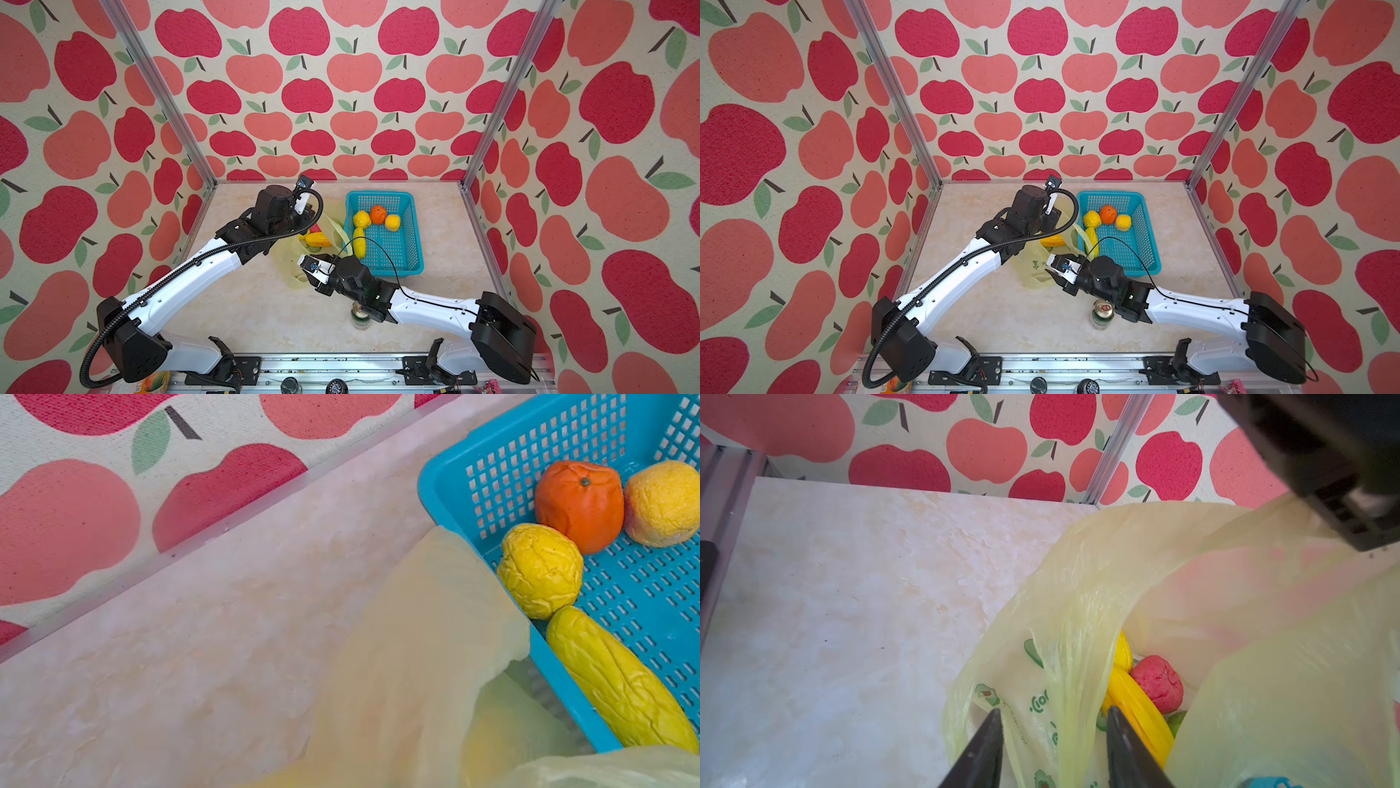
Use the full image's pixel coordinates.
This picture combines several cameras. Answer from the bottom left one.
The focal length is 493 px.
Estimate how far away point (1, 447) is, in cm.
41.1
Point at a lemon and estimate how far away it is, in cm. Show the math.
Location: (541, 569)
Opposite edges: (511, 529), (570, 605)
Size in pixels = sqrt((570 - 511)**2 + (605 - 529)**2) = 96 px
Actual size ~ 7.0 cm
Distance = focal length * actual size / size in pixels = 493 * 7.0 / 96 = 35.9 cm
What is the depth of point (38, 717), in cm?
44.5
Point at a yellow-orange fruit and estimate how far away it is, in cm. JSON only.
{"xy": [665, 502], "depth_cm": 38.6}
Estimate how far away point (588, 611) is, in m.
0.410
